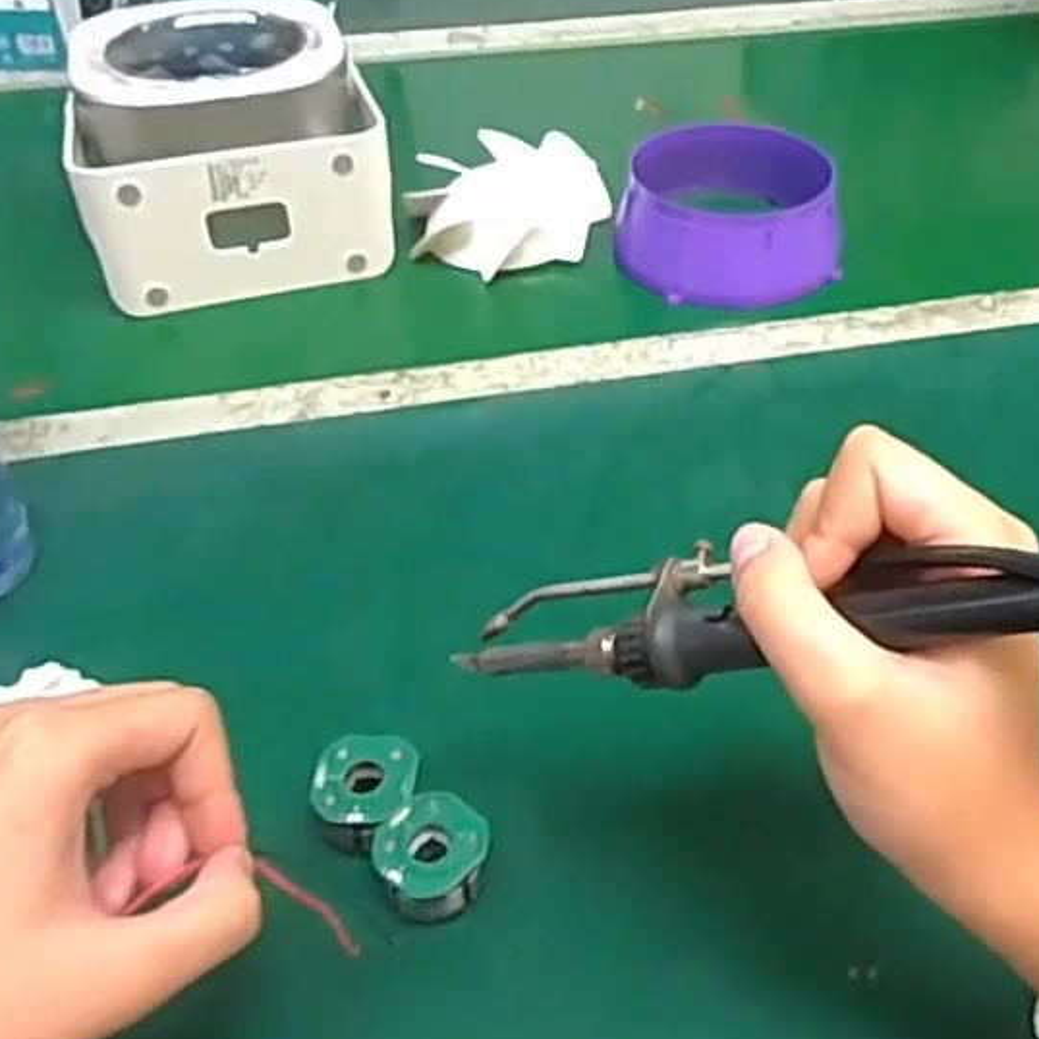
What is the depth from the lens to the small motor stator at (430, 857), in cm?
34.7
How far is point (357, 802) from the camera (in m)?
0.356
